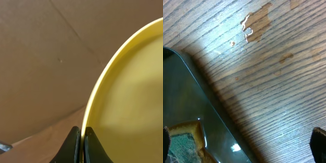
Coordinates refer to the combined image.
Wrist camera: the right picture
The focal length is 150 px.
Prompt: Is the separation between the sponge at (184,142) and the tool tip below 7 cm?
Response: No.

